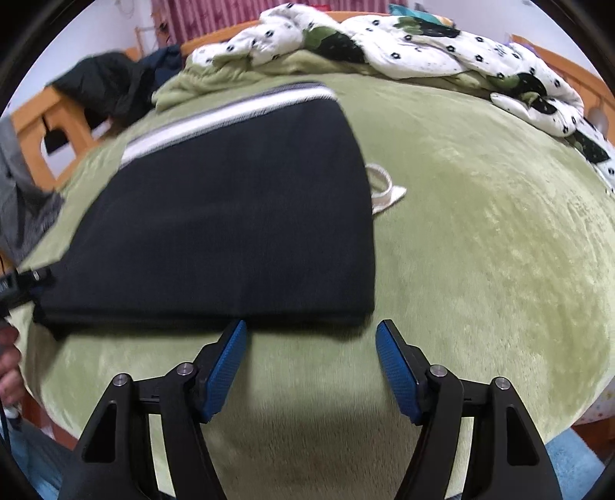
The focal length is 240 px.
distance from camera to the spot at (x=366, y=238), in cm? Around 11.9 centimeters
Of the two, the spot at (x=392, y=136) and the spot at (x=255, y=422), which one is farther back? The spot at (x=392, y=136)
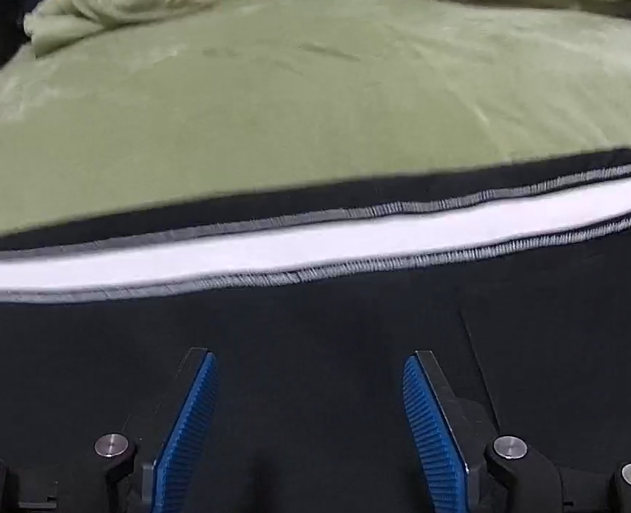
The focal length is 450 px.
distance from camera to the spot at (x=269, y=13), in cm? Around 58.4 centimeters
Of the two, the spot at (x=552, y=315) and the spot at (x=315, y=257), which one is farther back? The spot at (x=315, y=257)
